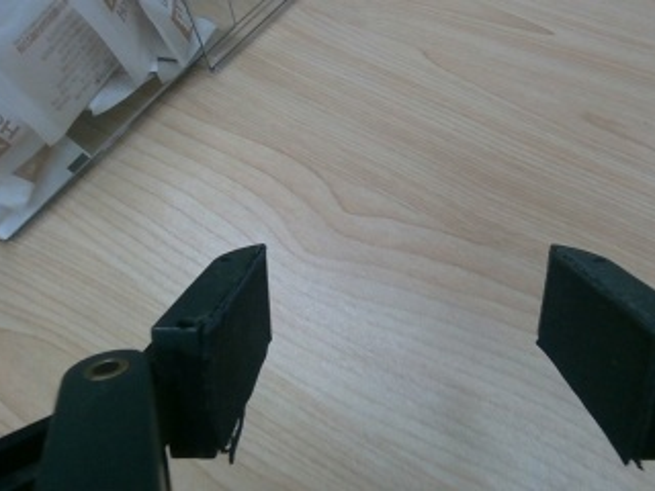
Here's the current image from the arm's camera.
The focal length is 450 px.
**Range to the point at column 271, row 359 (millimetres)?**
I'd say 167 mm.

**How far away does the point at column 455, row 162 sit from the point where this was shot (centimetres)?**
Around 20.1 cm.

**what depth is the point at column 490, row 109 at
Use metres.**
Roughly 0.215 m.

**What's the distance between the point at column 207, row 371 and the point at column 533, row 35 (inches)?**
Roughly 10.1 in in a straight line.

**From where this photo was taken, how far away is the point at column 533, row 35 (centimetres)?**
That's 23.9 cm.

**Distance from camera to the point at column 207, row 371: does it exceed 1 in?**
Yep.

